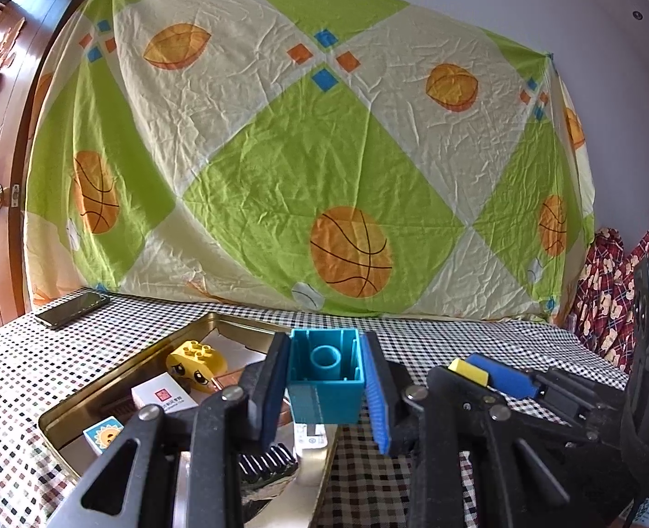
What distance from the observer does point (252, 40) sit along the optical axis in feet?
1.278

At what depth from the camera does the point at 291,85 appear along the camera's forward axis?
16.56 inches

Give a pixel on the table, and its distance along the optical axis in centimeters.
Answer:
[470,336], 49.3 centimeters

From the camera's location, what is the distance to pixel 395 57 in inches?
17.08

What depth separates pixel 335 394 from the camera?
0.355ft

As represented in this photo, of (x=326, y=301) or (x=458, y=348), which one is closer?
(x=458, y=348)

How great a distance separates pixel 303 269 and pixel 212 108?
33.3 centimetres

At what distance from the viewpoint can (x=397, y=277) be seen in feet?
1.692

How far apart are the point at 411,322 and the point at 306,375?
46.7cm

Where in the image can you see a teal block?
(326, 379)

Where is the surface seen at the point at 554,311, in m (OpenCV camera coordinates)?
(0.632, 0.127, 0.570)

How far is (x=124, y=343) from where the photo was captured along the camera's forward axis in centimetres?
31.0

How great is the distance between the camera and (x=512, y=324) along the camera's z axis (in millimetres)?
548

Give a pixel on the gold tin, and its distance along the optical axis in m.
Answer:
[236, 323], 0.358 m

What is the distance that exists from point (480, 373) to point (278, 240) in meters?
0.383

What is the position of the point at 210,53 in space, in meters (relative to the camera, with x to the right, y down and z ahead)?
(-0.211, -0.391, 0.381)

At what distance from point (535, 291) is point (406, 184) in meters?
0.456

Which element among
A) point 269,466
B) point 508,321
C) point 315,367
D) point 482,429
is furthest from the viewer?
point 508,321

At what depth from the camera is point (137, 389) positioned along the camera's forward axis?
174mm

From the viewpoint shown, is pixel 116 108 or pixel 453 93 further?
pixel 453 93
